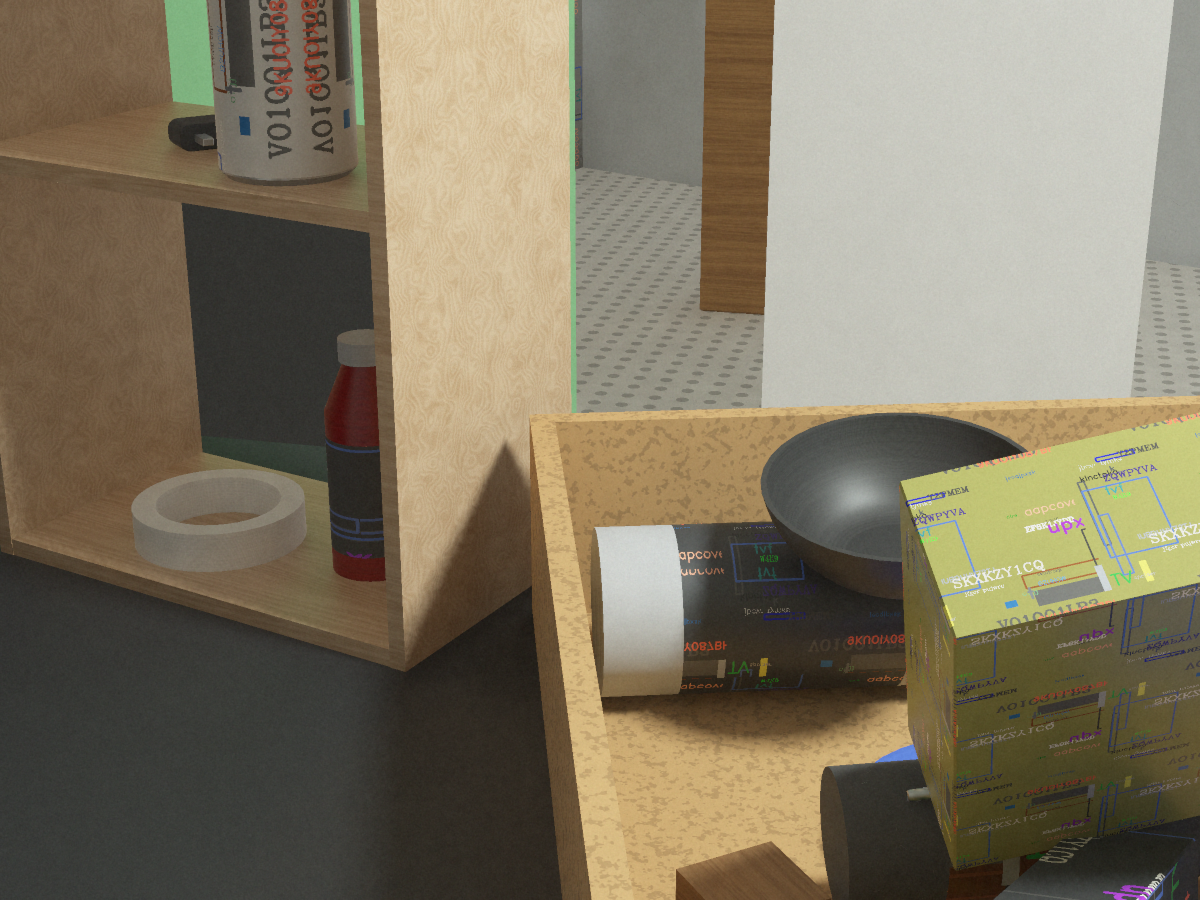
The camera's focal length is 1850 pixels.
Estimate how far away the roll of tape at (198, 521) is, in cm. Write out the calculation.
True span ~ 10.2 cm
Opposite edges: (133, 528), (305, 512)
Span in pixels = sqrt((305 - 133)**2 + (528 - 512)**2) = 173 px
Depth = focal length * true span / span in pixels = 1850 * 10.2 / 173 = 109.1 cm
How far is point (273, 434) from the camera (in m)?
2.320
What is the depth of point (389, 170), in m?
0.902
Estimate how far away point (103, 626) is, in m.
1.049
